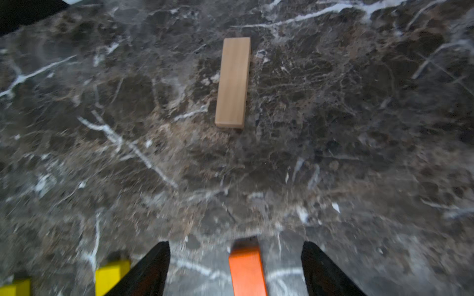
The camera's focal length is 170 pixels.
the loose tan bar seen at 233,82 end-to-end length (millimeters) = 92
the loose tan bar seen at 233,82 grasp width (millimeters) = 31
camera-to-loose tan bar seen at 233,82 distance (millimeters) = 174
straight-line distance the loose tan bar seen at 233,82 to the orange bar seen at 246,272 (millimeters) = 170
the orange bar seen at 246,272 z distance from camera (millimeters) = 148
